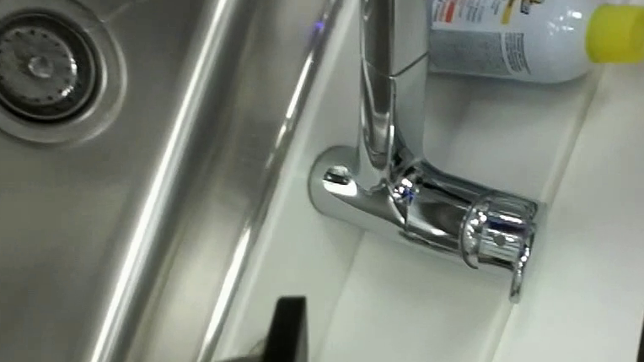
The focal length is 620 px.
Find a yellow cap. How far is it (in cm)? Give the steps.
Pixel: (623, 24)
Endpoints: (620, 5), (620, 62)
Apparent size = 62 - 5 = 57 px
Real size ~ 3.3 cm
Depth = focal length * real size / apparent size = 620 * 3.3 / 57 = 35.9 cm
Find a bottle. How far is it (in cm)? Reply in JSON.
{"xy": [525, 30], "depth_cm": 39.4}
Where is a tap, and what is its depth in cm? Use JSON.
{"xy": [379, 188], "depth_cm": 42.9}
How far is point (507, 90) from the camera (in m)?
0.473
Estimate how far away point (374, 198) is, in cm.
43.4
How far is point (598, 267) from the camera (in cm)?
41.7
